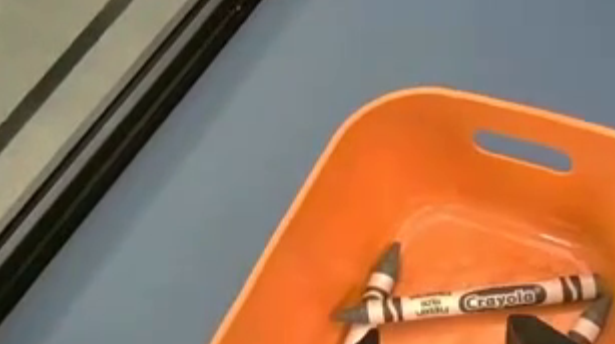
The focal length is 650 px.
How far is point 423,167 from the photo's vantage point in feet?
0.744

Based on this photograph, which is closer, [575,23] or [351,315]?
[351,315]

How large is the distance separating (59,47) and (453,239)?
1720 millimetres

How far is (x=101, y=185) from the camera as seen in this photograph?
0.303 metres

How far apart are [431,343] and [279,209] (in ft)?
0.291

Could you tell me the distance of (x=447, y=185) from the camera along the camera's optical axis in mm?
232

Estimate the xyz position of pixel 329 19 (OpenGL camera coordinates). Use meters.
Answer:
(0.011, 0.073, -0.321)

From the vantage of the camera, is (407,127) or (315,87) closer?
(407,127)

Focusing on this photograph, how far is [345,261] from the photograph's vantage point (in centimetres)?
22.6

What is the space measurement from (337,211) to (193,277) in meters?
0.084

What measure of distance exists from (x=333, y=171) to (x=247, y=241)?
0.077 m

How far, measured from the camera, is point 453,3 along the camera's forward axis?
0.989ft

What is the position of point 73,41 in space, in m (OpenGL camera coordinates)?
(-0.598, 0.333, -1.765)

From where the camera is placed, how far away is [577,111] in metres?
0.251

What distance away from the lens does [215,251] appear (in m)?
0.271

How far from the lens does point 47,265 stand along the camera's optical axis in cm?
29.4

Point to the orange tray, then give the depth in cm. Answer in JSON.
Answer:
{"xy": [321, 227], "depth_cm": 20.8}
